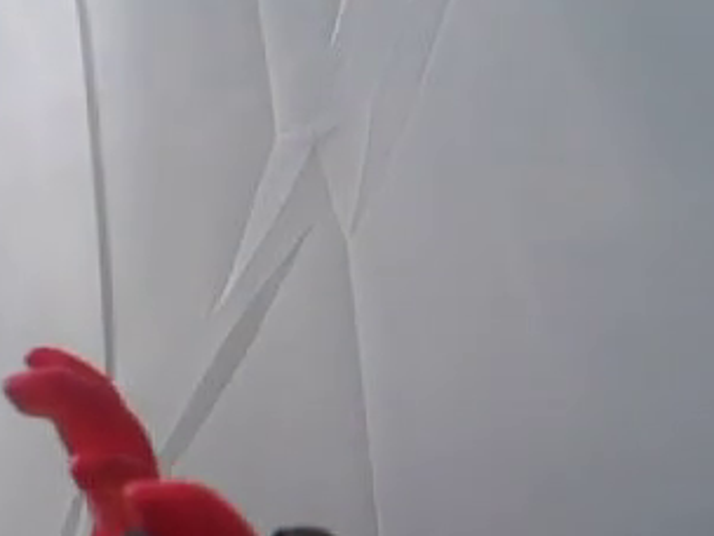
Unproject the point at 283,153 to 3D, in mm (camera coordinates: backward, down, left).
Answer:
(-567, -56, 36)

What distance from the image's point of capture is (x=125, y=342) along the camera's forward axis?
605mm

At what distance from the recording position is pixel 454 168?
55.4cm

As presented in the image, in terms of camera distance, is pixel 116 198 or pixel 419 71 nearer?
pixel 419 71

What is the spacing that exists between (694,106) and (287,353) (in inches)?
8.76

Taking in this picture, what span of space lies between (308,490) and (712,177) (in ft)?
0.816

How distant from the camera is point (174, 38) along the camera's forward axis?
0.561 metres

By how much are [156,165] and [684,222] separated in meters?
0.251

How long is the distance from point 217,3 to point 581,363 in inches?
9.56

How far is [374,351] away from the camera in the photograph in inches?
22.94

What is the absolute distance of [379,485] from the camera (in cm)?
59.7

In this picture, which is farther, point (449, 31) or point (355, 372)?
point (355, 372)

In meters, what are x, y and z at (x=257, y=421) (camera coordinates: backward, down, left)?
(-0.603, 0.081, 0.052)

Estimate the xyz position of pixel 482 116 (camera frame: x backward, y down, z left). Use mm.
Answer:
(-545, -69, -57)

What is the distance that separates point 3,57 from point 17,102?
0.023 metres

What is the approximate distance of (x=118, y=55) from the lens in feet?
1.862

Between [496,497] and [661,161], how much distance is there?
0.592ft

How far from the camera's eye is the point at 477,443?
58.1cm

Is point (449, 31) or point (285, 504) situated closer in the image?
point (449, 31)

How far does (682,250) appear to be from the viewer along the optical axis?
21.31 inches

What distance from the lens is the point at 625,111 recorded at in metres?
0.533
